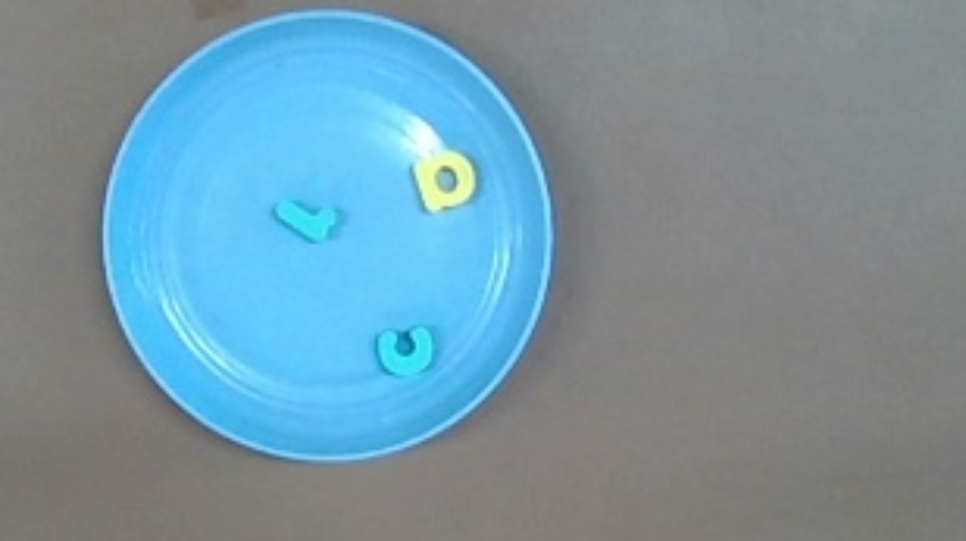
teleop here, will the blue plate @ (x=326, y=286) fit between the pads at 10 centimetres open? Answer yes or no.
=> no
